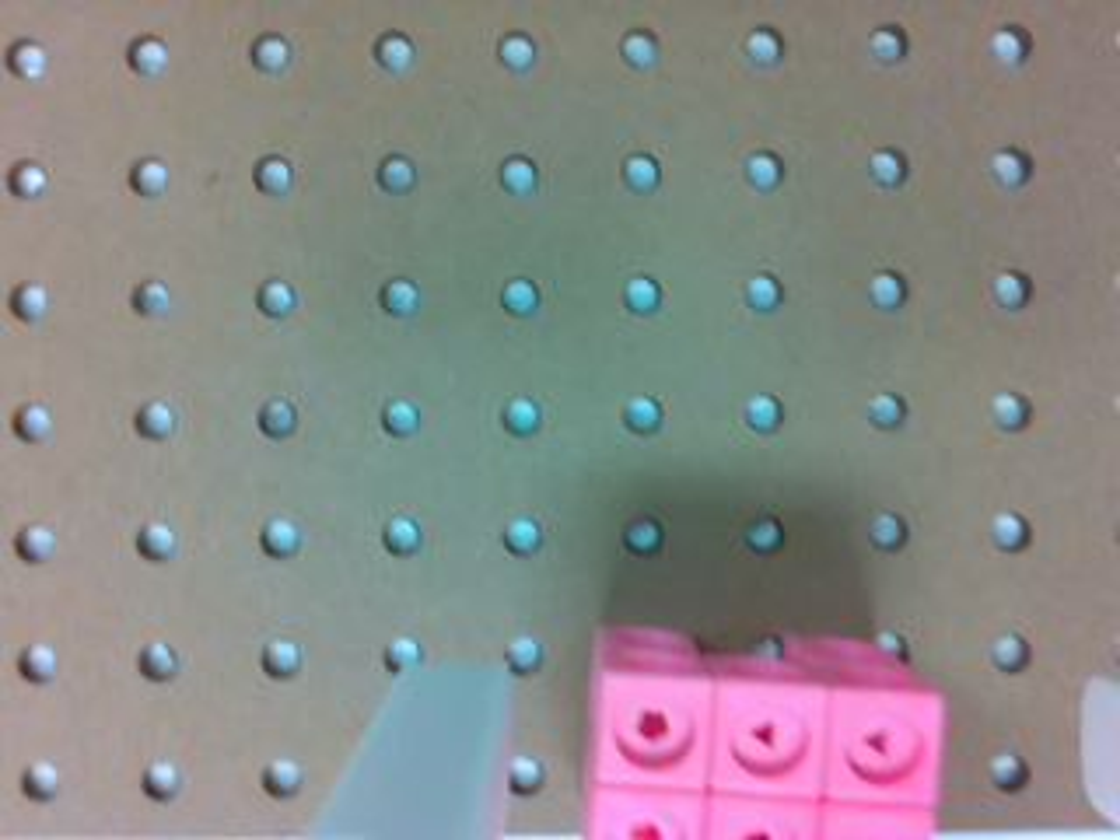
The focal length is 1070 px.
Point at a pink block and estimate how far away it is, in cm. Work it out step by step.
Location: (771, 705)
Edges: (766, 659), (766, 796)
Size in pixels = 796 - 659 = 137 px
Physical size ~ 2.4 cm
Depth = focal length * physical size / size in pixels = 1070 * 2.4 / 137 = 18.7 cm
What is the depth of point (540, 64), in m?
0.221
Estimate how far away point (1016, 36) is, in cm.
22.4
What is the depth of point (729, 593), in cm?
22.4
